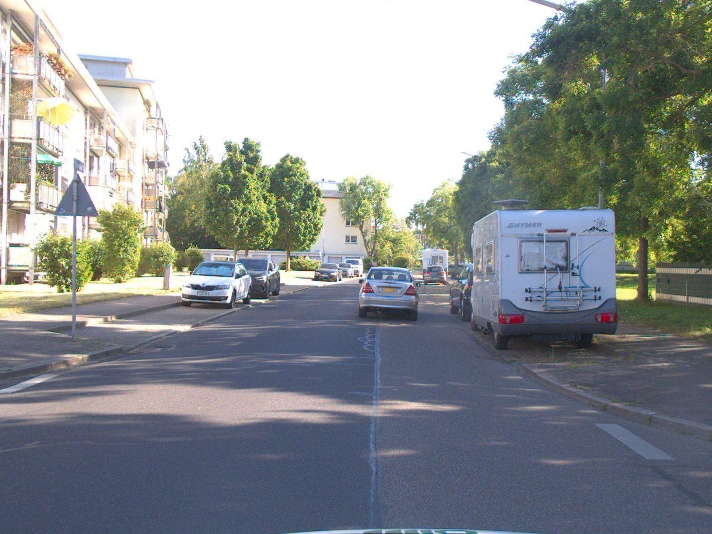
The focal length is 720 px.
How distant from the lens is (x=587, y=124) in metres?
16.6

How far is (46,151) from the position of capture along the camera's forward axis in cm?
3505

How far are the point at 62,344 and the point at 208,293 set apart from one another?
34.5ft

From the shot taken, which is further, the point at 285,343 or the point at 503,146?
the point at 503,146

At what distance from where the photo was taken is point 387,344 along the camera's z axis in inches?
554

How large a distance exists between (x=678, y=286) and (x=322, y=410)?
77.9 feet

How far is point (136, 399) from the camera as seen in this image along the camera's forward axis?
8006 mm

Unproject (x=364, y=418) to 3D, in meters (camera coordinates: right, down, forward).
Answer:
(0.08, 1.43, 7.17)

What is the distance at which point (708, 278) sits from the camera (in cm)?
2493

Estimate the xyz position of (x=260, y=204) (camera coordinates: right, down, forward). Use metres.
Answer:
(-7.05, -4.42, 53.32)

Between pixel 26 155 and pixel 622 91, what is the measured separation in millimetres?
27242

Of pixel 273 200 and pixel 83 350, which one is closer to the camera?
pixel 83 350

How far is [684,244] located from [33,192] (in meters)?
28.0

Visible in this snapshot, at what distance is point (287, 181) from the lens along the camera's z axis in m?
71.4

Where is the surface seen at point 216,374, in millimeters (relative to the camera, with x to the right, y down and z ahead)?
(-1840, 1362, 9611)

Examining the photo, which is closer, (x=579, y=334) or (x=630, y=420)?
(x=630, y=420)

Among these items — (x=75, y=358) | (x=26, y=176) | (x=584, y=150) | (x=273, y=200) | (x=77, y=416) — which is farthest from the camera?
(x=273, y=200)

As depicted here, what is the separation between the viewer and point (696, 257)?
1025 inches

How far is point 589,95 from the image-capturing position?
1664 centimetres

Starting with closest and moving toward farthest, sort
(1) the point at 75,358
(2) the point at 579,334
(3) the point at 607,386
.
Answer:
(3) the point at 607,386 → (1) the point at 75,358 → (2) the point at 579,334

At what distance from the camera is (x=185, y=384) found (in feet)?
29.4

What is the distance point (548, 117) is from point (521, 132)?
1251 millimetres

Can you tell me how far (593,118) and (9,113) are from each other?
27249 millimetres
